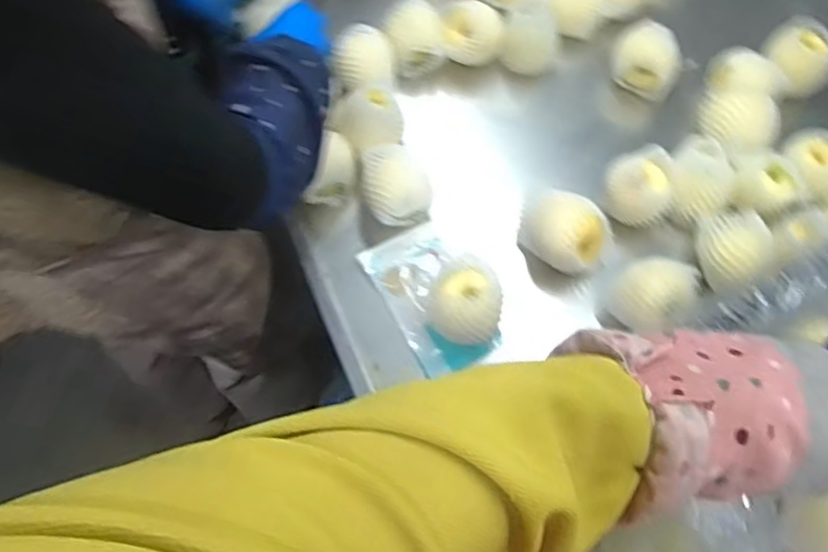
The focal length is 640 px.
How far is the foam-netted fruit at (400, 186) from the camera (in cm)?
80.9
